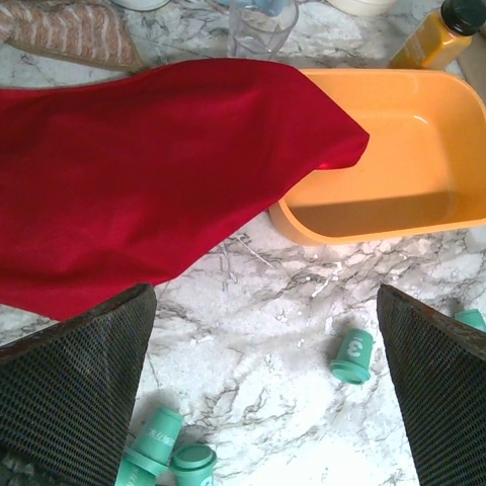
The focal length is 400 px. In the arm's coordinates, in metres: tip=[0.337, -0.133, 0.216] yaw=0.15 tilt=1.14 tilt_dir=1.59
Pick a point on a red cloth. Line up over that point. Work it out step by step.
Red cloth: at (87, 191)
Going straight down, the gripper lands at: (195, 321)
Offset right in the picture ≈ -0.095 m
Offset up in the picture ≈ 0.101 m
Picture right, in the arm's axes = (cos(yaw), sin(yaw)) = (cos(0.15), sin(0.15)) = (0.989, 0.149)
Picture up, in the arm's axes = (-sin(yaw), cos(yaw)) = (-0.149, 0.989)
Move = offset right × picture right + offset up × picture up = -0.095 × (0.989, 0.149) + 0.101 × (-0.149, 0.989) = (-0.109, 0.086) m
Target = tip + move = (0.337, -0.133) + (-0.109, 0.086) = (0.228, -0.047) m
Length of the move = √((-0.109)² + 0.086²) = 0.139 m
Lined up to begin with (within 0.02 m)? 0.139 ≥ 0.02, so no
